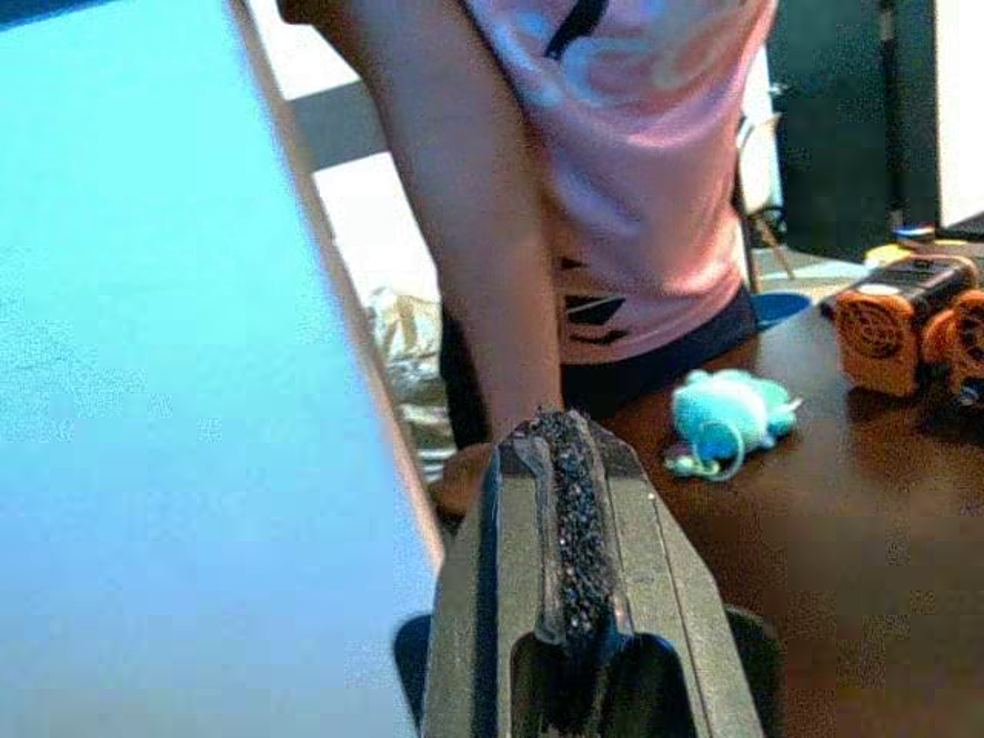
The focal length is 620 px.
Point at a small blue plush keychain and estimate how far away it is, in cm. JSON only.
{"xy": [732, 414], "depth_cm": 47.6}
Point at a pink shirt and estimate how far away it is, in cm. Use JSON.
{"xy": [631, 85], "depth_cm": 44.2}
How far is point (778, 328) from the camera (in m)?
0.677
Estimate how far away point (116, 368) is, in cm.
33.2
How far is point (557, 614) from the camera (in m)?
0.070
